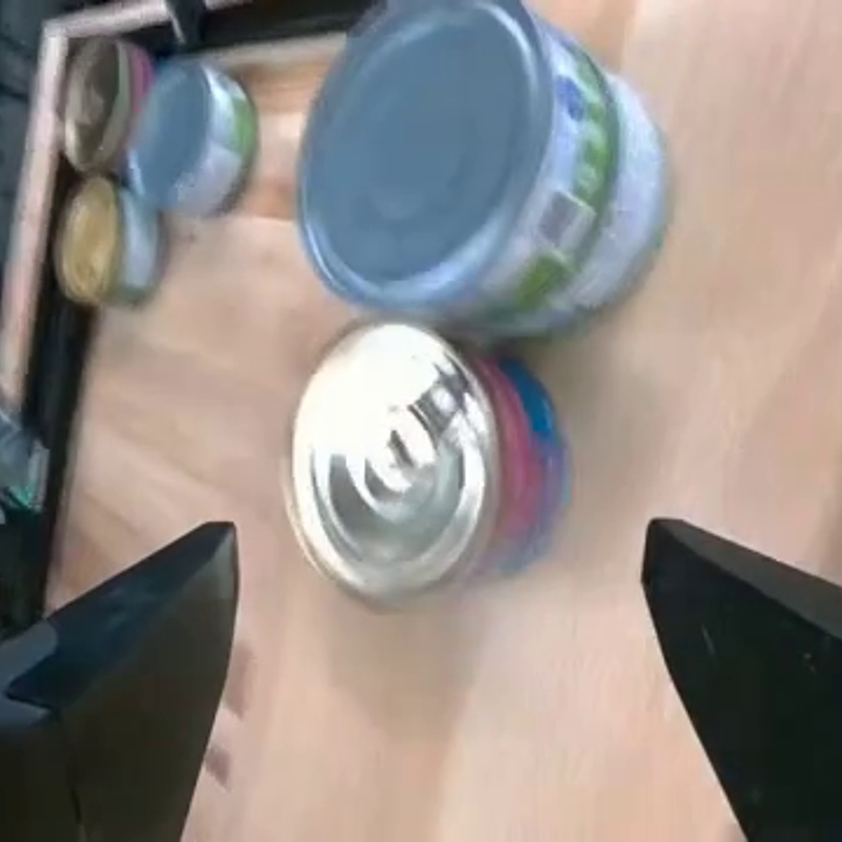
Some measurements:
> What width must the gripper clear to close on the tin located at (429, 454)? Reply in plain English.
The tin located at (429, 454) measures 8.6 centimeters across.
